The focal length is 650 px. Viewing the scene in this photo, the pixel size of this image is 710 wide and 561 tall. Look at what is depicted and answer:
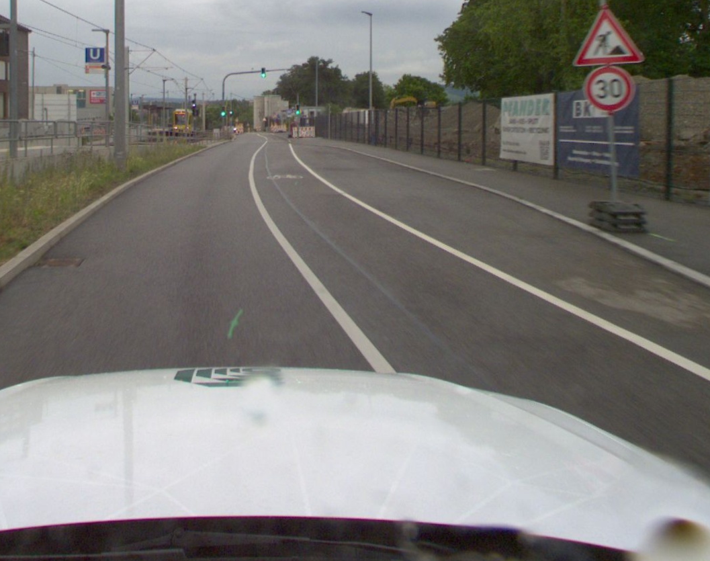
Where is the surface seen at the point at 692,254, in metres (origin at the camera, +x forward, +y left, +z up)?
(7.58, -3.30, 0.35)

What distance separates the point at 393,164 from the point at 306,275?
16.2 metres

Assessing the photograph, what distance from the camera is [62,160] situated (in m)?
16.6

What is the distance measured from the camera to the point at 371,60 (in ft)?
131

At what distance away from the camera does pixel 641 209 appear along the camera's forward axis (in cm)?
1095

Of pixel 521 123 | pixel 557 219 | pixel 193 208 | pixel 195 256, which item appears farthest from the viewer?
pixel 521 123

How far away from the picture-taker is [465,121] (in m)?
22.9

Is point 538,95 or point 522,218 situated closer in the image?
point 522,218

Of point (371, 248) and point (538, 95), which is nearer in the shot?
point (371, 248)

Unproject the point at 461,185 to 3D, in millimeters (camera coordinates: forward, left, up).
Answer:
(15413, -2280, 2147)

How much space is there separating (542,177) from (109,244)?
1168cm

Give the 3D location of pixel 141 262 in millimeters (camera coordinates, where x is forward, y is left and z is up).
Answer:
(7023, 2358, 153)

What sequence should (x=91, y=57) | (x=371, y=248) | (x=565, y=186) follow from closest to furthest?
(x=371, y=248), (x=565, y=186), (x=91, y=57)

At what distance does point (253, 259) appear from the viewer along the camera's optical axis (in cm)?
736

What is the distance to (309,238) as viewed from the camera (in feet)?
28.5

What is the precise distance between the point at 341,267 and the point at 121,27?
13773 mm

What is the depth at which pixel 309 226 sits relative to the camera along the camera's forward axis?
31.3 feet

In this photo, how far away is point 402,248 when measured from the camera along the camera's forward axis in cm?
803

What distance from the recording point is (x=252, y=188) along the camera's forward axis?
14765 millimetres

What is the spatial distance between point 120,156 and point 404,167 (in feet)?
28.7

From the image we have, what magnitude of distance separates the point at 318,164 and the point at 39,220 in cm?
1390

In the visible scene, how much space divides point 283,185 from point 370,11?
1098 inches

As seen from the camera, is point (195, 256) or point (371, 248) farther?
point (371, 248)
